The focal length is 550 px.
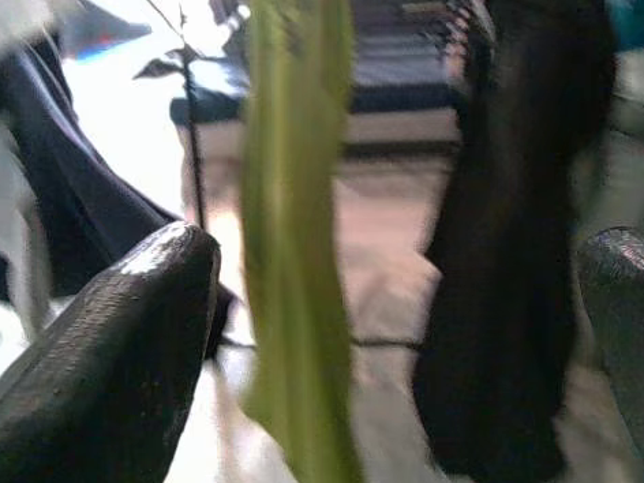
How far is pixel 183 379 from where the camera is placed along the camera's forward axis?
0.082 metres

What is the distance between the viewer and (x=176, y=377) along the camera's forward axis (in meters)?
0.080

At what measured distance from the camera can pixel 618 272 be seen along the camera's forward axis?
0.083 meters

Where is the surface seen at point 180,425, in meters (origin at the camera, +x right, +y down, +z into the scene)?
(-0.021, 0.027, 0.086)

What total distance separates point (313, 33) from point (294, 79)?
0.030 m

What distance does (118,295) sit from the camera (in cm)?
7.3

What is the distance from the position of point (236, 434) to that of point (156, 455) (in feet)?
3.073

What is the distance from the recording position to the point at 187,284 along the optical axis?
0.083m

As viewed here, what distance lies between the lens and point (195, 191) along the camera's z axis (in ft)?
3.382

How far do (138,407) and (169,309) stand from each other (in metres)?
0.013

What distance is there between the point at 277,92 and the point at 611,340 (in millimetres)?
272

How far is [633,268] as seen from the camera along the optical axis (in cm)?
8.0

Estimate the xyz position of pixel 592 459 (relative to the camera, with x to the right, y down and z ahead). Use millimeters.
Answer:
(433, 347, 868)

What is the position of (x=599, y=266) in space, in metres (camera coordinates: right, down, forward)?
(0.047, 0.004, 0.090)

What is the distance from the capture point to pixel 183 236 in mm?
93

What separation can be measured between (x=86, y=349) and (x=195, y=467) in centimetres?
93.8

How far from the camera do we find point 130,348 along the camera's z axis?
0.067m
